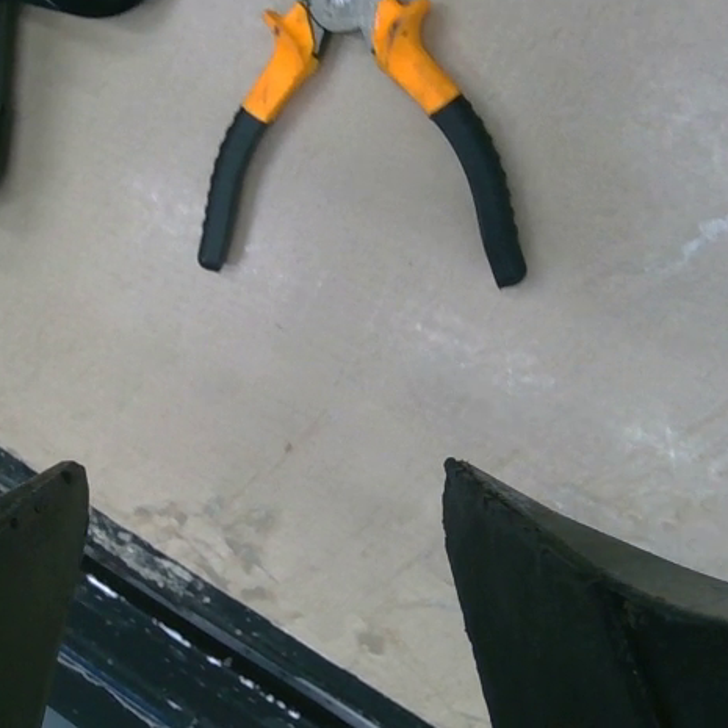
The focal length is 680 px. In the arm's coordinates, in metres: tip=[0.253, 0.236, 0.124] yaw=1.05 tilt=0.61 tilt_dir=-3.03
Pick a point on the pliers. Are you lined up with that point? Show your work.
Pliers: at (412, 61)
Spot straight below the gripper: (385, 339)
Error right in the picture ≈ 0.008 m
Error up in the picture ≈ 0.091 m
Picture right, in the arm's axes = (cos(yaw), sin(yaw)) = (cos(1.05), sin(1.05)) = (0.498, 0.867)
Picture up, in the arm's axes = (-sin(yaw), cos(yaw)) = (-0.867, 0.498)
Move = error right × picture right + error up × picture up = 0.008 × (0.498, 0.867) + 0.091 × (-0.867, 0.498) = (-0.075, 0.052) m
New position = tip + move = (0.253, 0.236) + (-0.075, 0.052) = (0.178, 0.288) m
Length of the move = √((-0.075)² + 0.052²) = 0.091 m
Lined up (within 0.02 m)? 0.091 ≥ 0.02, so no
